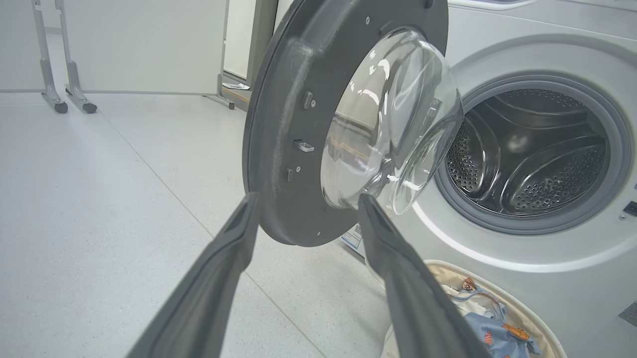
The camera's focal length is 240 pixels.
real distance the point at (569, 253) to the point at (184, 198) ... 108 centimeters
the point at (559, 201)-the point at (161, 207) closer to camera ... The point at (559, 201)
the point at (571, 144) depth value ... 44 centimeters
which nearer the point at (184, 198) vs the point at (493, 26) ... The point at (493, 26)
range the point at (571, 144) to the point at (493, 26) ... 27 centimeters
